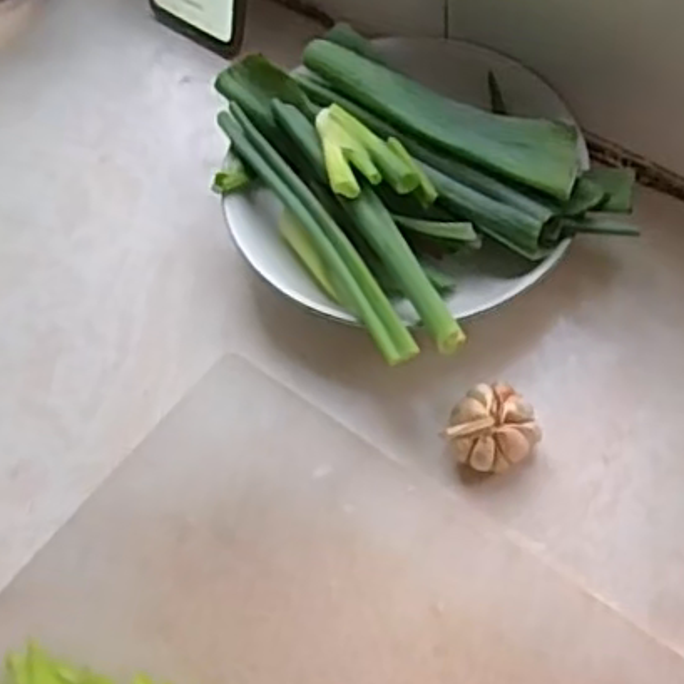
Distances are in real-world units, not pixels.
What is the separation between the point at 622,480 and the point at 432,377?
0.114m

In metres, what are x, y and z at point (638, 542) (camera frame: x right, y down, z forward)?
(0.145, 0.098, 0.443)

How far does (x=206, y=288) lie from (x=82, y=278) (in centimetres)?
7.3

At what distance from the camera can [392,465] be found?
47.3 cm

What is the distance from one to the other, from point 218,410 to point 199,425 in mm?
12

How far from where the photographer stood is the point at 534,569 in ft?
1.428

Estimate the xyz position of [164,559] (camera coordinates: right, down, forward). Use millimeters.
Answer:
(-85, 106, 458)

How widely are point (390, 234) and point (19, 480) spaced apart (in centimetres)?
23.1

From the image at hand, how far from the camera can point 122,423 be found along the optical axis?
0.509 meters

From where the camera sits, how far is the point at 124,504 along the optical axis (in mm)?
478

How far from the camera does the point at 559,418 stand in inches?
18.88

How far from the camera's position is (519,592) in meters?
0.430

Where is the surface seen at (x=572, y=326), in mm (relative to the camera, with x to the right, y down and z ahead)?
(128, -8, 511)

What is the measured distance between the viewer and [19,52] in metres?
0.659

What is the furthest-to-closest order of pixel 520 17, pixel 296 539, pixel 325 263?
1. pixel 520 17
2. pixel 325 263
3. pixel 296 539

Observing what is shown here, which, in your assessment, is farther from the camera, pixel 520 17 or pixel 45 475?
pixel 520 17

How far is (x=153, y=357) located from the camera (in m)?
0.527

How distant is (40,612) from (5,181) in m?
0.282

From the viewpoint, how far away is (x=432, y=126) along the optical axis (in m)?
0.509

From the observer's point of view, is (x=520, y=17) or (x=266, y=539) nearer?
(x=266, y=539)

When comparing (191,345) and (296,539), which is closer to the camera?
(296,539)

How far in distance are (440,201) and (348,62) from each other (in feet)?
0.329

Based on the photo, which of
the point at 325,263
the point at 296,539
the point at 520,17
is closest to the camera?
the point at 296,539
